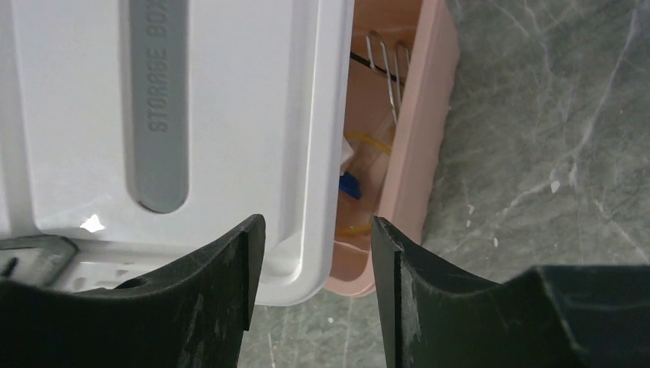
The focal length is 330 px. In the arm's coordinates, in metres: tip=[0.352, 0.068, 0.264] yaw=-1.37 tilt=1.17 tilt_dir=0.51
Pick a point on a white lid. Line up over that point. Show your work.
White lid: pixel (251, 162)
Spot straight below the gripper: (464, 239)
Error right in the picture ≈ -0.056 m
Error up in the picture ≈ 0.038 m
Picture right, in the arm's axes = (cos(yaw), sin(yaw)) = (cos(-1.37), sin(-1.37)) = (0.199, -0.980)
Picture up, in the arm's axes = (-sin(yaw), cos(yaw)) = (0.980, 0.199)
Move = error right × picture right + error up × picture up = -0.056 × (0.199, -0.980) + 0.038 × (0.980, 0.199) = (0.026, 0.062) m
Goal = tip + move = (0.352, 0.068) + (0.026, 0.062) = (0.378, 0.130) m
Length of the move = √(0.026² + 0.062²) = 0.067 m
Already lined up (within 0.02 m)? 0.067 ≥ 0.02, so no
